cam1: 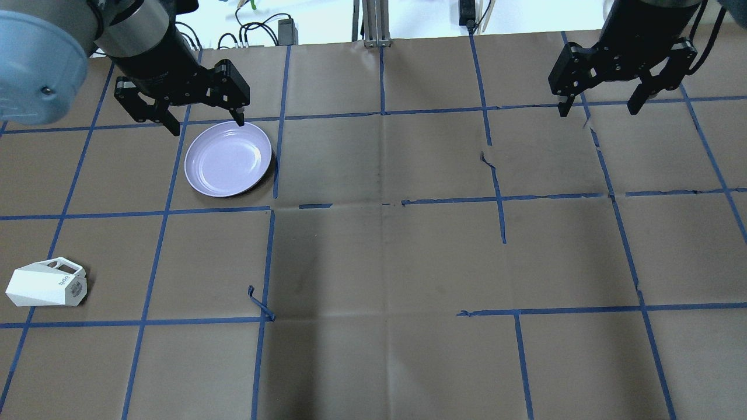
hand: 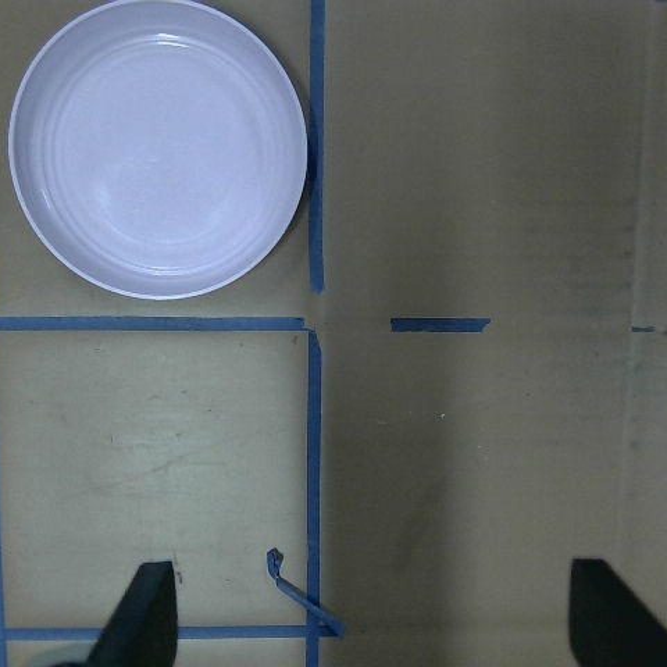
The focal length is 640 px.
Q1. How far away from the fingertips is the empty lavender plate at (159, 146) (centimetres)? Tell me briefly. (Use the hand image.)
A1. Roughly 37.5cm.

